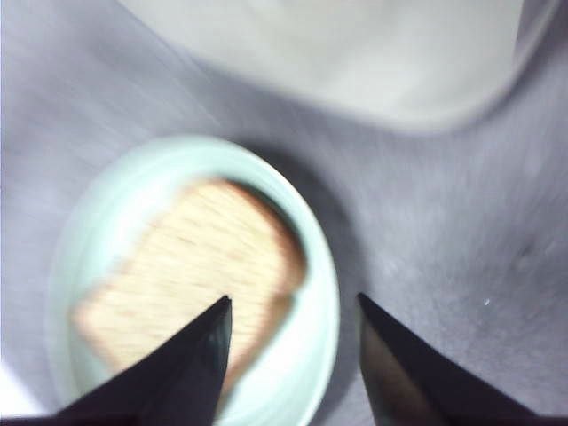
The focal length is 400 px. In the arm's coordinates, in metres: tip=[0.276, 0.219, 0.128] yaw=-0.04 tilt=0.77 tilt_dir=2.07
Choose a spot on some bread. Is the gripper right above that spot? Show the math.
Bread: at (219, 243)
Going straight down, the gripper lands at: (378, 315)
Error right in the picture ≈ -0.089 m
Error up in the picture ≈ 0.041 m
Picture right, in the arm's axes = (cos(yaw), sin(yaw)) = (cos(-0.04), sin(-0.04)) = (0.999, -0.040)
Picture up, in the arm's axes = (-sin(yaw), cos(yaw)) = (0.040, 0.999)
Move = error right × picture right + error up × picture up = -0.089 × (0.999, -0.040) + 0.041 × (0.040, 0.999) = (-0.087, 0.045) m
Goal = tip + move = (0.276, 0.219) + (-0.087, 0.045) = (0.189, 0.264) m
Length of the move = √((-0.087)² + 0.045²) = 0.098 m
Lined up (within 0.02 m)? 0.098 ≥ 0.02, so no
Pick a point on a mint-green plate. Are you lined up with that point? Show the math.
Mint-green plate: at (280, 390)
Going straight down, the gripper lands at: (378, 315)
Error right in the picture ≈ -0.058 m
Error up in the picture ≈ -0.041 m
Picture right, in the arm's axes = (cos(yaw), sin(yaw)) = (cos(-0.04), sin(-0.04)) = (0.999, -0.040)
Picture up, in the arm's axes = (-sin(yaw), cos(yaw)) = (0.040, 0.999)
Move = error right × picture right + error up × picture up = -0.058 × (0.999, -0.040) + (-0.041) × (0.040, 0.999) = (-0.060, -0.039) m
Goal = tip + move = (0.276, 0.219) + (-0.060, -0.039) = (0.216, 0.180) m
Length of the move = √((-0.060)² + (-0.039)²) = 0.072 m
Lined up (within 0.02 m)? 0.072 ≥ 0.02, so no
